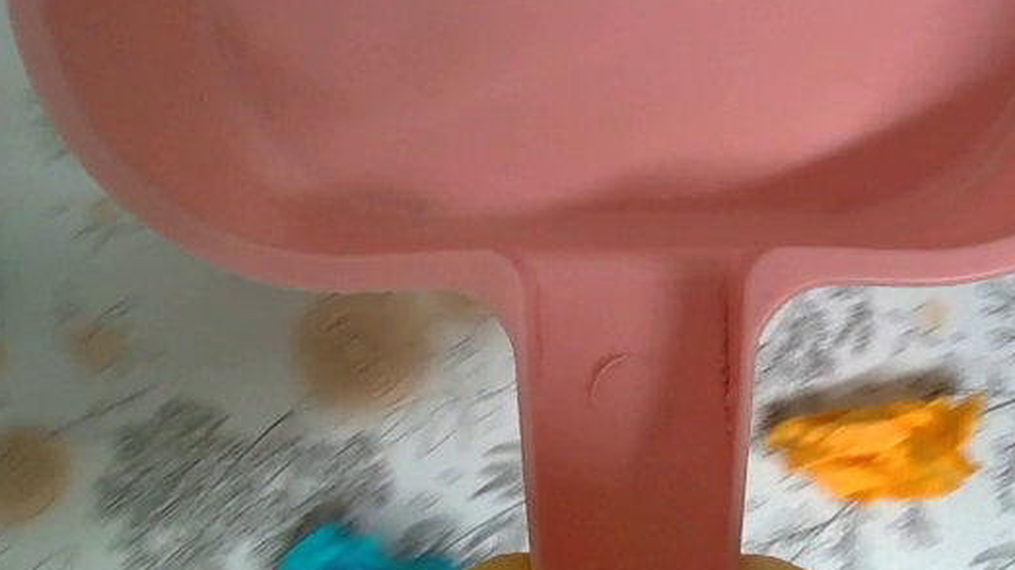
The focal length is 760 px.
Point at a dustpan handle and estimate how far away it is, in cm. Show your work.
Location: (634, 356)
Endpoints: (529, 520), (739, 520)
Size in pixels = 739 - 529 = 210 px
Real size ≈ 2.2 cm
Distance = focal length × real size / size in pixels = 760 × 2.2 / 210 = 8.0 cm
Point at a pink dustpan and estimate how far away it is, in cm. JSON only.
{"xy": [634, 96], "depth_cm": 11.1}
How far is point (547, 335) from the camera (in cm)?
7.6
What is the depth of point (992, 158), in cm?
10.4
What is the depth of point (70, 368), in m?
0.224
